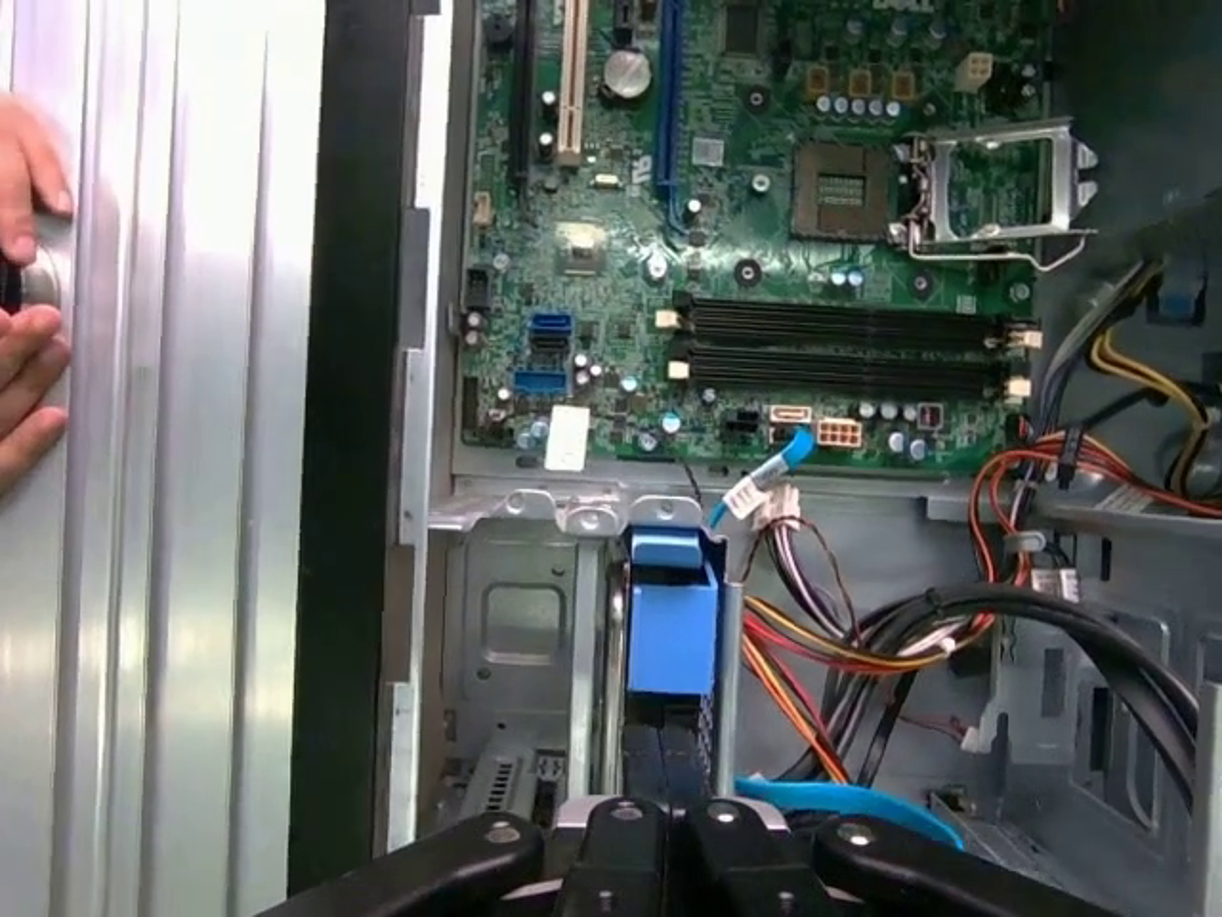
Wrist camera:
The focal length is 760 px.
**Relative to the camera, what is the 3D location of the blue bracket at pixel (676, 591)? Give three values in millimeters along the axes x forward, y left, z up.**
184, -16, -30

